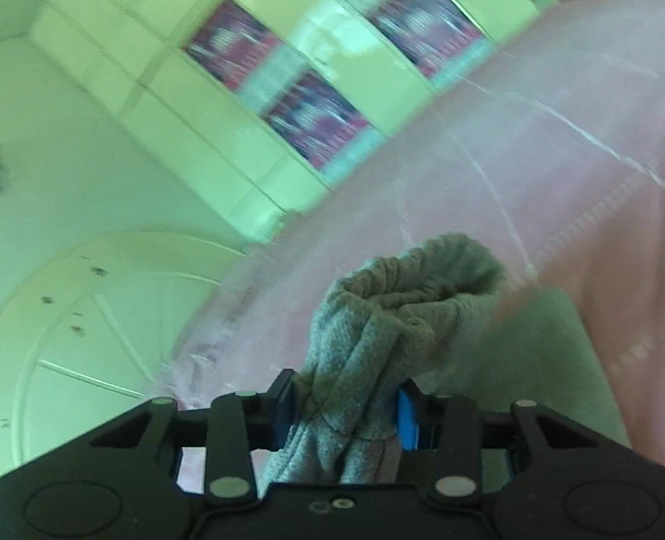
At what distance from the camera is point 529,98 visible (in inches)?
21.09

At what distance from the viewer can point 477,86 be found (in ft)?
2.81

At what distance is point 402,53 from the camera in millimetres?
1582

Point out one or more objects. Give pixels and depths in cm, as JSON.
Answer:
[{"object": "pants", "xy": [385, 329], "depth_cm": 12.1}, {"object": "bedspread", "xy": [637, 195], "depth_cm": 23.0}, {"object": "wardrobe", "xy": [302, 107], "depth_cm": 177.1}]

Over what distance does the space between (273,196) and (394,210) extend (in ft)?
4.74

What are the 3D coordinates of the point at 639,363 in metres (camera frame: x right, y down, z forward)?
(0.165, 0.048, 0.155)

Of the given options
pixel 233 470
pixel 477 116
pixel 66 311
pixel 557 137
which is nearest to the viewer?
pixel 233 470

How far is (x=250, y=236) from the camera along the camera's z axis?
2153mm

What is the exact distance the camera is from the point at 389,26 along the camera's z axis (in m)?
1.52

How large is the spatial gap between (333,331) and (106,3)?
2.38 meters

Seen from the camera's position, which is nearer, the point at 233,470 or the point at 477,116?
the point at 233,470

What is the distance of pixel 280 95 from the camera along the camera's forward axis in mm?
1746

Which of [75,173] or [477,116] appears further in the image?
[75,173]

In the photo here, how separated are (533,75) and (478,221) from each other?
418 mm

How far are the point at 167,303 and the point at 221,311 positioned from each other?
1.475 feet

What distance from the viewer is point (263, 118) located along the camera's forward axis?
1816 millimetres

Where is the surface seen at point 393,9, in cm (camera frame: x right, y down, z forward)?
(26.4, -120.6, 147.2)

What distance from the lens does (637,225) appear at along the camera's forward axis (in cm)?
21.4
